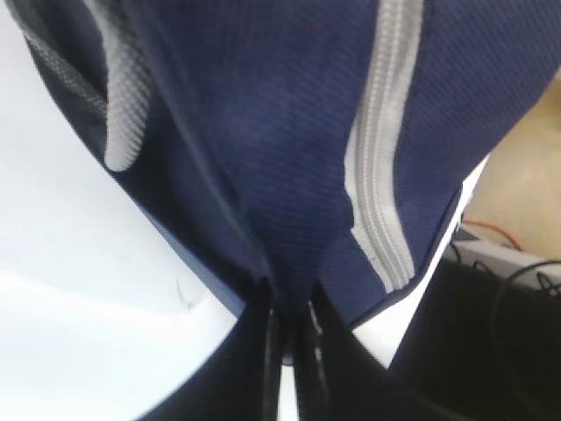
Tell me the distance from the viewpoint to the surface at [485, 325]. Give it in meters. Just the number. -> 0.689
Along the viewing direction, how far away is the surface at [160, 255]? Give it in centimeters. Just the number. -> 29.7
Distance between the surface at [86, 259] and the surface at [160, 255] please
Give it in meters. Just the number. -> 0.048
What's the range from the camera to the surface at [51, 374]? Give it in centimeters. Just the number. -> 28.2
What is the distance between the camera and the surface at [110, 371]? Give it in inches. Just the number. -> 11.2
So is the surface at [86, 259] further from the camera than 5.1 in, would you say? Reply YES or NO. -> YES.
